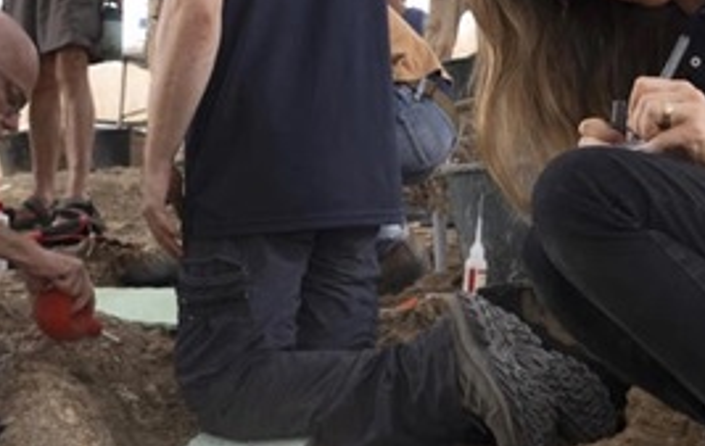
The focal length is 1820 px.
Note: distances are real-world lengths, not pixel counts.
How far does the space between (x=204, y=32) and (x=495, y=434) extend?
990mm

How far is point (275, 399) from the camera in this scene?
3649 mm

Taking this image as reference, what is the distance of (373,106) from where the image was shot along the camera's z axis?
3870 millimetres

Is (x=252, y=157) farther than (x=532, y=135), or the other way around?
(x=252, y=157)

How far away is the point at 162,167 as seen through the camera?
376 centimetres

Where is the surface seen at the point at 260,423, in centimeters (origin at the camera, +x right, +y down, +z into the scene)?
(-19, 41, 367)

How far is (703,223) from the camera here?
2316 mm

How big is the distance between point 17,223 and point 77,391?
5.63 feet

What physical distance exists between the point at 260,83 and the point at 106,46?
87.7 inches

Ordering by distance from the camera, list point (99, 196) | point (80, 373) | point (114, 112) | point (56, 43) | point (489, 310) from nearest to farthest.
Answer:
point (489, 310) → point (80, 373) → point (56, 43) → point (99, 196) → point (114, 112)

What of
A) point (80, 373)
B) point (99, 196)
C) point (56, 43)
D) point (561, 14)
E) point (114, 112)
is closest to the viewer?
point (561, 14)

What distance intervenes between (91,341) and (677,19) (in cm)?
202

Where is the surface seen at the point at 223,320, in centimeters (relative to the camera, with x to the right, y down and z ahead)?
(-27, 20, 372)

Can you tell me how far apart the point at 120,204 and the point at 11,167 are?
2284 mm

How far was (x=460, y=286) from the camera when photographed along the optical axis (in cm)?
534

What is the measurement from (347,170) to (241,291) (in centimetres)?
34

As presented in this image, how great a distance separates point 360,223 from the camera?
3.82 meters

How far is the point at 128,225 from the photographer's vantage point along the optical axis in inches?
271

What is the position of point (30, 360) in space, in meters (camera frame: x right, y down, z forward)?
(-0.72, 0.31, 4.07)

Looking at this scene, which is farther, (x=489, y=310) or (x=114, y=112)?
(x=114, y=112)

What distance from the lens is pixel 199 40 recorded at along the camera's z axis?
365 centimetres

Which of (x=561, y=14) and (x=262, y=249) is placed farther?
(x=262, y=249)

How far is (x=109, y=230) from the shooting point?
648cm
